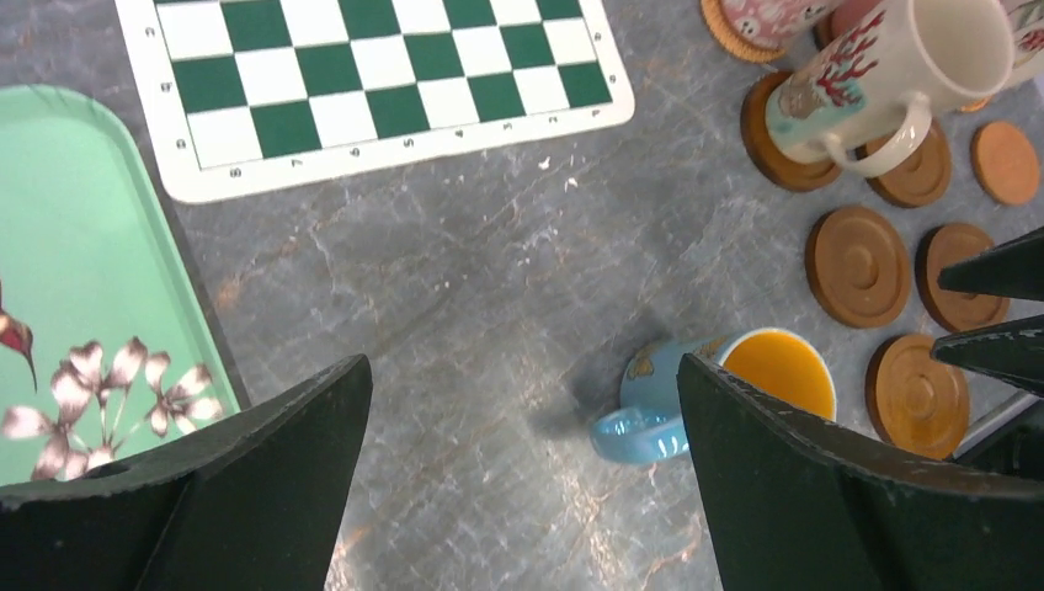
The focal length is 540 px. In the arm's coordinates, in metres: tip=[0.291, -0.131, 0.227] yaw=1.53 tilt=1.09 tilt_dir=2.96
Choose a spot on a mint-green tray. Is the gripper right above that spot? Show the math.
Mint-green tray: pixel (86, 222)
Going straight down, the gripper lands at: (439, 385)
Error right in the picture ≈ -0.206 m
Error up in the picture ≈ 0.091 m
Picture right, in the arm's axes = (cos(yaw), sin(yaw)) = (cos(1.53), sin(1.53)) = (0.041, 0.999)
Picture up, in the arm's axes = (-sin(yaw), cos(yaw)) = (-0.999, 0.041)
Move = error right · picture right + error up · picture up = -0.206 · (0.041, 0.999) + 0.091 · (-0.999, 0.041) = (-0.099, -0.202) m
New position = tip + move = (0.291, -0.131) + (-0.099, -0.202) = (0.192, -0.333) m
Length of the move = √((-0.099)² + (-0.202)²) = 0.225 m
Lined up (within 0.02 m)? 0.225 ≥ 0.02, so no
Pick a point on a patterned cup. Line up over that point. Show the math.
Patterned cup: pixel (862, 74)
Going straight down, the gripper lands at: (439, 385)
Error right in the picture ≈ 0.269 m
Error up in the picture ≈ 0.207 m
Picture right, in the arm's axes = (cos(yaw), sin(yaw)) = (cos(1.53), sin(1.53)) = (0.041, 0.999)
Picture up, in the arm's axes = (-sin(yaw), cos(yaw)) = (-0.999, 0.041)
Move = error right · picture right + error up · picture up = 0.269 · (0.041, 0.999) + 0.207 · (-0.999, 0.041) = (-0.196, 0.277) m
New position = tip + move = (0.291, -0.131) + (-0.196, 0.277) = (0.095, 0.146) m
Length of the move = √((-0.196)² + 0.277²) = 0.339 m
Lined up before the move (within 0.02 m)? 0.339 ≥ 0.02, so no
